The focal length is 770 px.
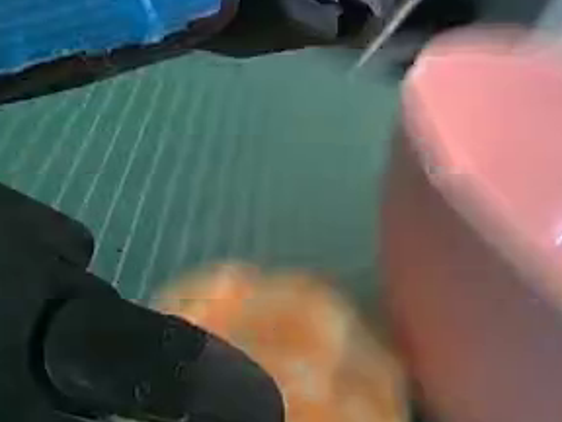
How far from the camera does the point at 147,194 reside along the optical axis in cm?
30.0

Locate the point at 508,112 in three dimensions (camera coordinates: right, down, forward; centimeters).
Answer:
(8.4, -3.6, 29.0)

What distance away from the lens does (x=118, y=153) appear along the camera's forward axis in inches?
12.39

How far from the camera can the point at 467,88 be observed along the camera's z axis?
0.895ft

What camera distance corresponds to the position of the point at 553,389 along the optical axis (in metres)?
0.17

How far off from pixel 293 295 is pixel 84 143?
14.9 cm

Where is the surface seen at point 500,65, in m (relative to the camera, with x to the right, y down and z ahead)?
(0.078, -0.052, 0.281)

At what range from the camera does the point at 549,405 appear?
6.64 inches

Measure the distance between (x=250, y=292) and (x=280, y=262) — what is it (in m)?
0.10

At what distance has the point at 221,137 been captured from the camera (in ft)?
1.17

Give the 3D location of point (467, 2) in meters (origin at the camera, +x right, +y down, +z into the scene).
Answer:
(0.323, -0.361, 1.366)

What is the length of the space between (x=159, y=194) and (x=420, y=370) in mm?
138

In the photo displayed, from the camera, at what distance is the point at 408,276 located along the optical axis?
20.1 centimetres

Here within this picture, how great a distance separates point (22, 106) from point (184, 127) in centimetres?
7.3

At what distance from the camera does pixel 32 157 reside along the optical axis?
0.957ft

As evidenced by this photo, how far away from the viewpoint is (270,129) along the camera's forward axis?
0.38 metres
